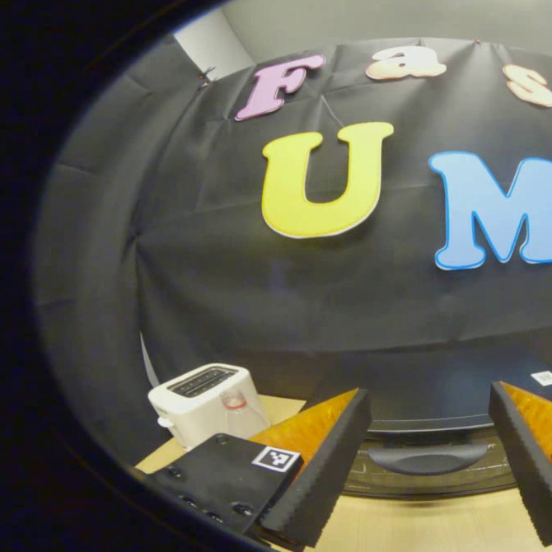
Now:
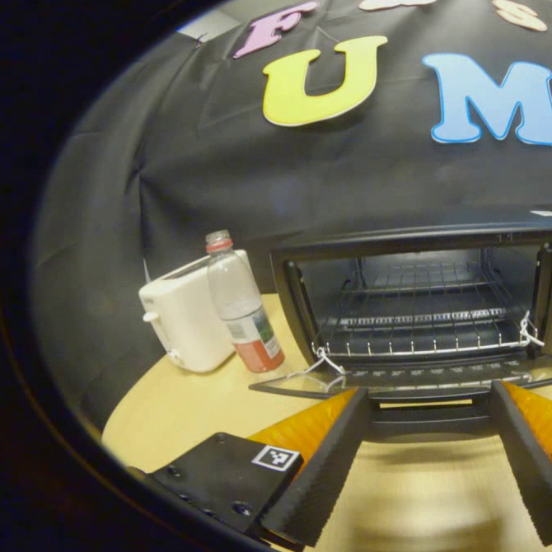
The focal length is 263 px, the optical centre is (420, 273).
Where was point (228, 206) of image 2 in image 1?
[229, 310]
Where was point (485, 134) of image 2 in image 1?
[489, 257]
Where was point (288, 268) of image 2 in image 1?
hidden
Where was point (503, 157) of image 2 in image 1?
[506, 280]
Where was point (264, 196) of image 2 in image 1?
[264, 308]
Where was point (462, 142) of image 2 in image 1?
[466, 268]
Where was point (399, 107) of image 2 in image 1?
[403, 223]
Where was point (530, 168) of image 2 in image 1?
[531, 289]
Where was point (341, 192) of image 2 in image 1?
[343, 315]
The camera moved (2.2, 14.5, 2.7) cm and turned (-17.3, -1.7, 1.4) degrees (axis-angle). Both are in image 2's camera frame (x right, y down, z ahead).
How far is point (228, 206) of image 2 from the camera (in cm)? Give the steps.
Same point in image 1: (229, 310)
Lens distortion: too large to triangulate
Estimated depth ≈ 51.8 cm
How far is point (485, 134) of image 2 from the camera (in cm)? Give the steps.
Same point in image 1: (489, 257)
Lens distortion: too large to triangulate
Estimated depth ≈ 51.7 cm
